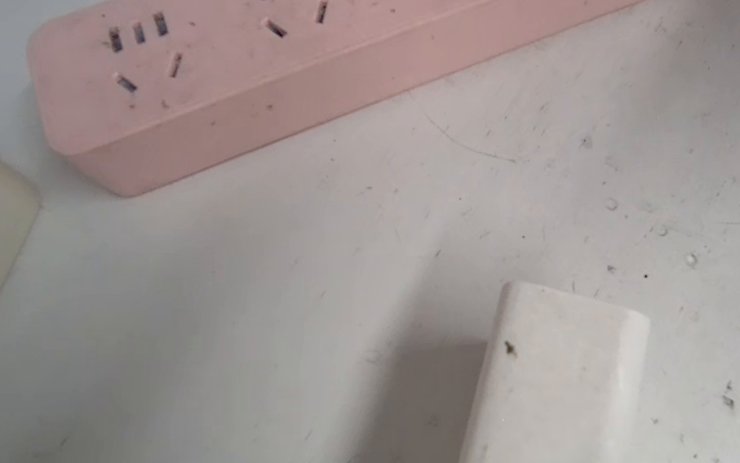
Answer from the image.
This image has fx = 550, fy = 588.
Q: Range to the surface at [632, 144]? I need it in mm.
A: 167 mm.
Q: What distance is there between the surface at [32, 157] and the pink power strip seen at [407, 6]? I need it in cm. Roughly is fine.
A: 13 cm.
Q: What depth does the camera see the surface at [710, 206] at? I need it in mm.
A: 153 mm.
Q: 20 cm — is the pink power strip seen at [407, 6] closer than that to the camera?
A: Yes.
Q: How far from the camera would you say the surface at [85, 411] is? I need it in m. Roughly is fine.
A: 0.17 m.
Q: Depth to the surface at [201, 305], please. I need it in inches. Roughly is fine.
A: 7 in.
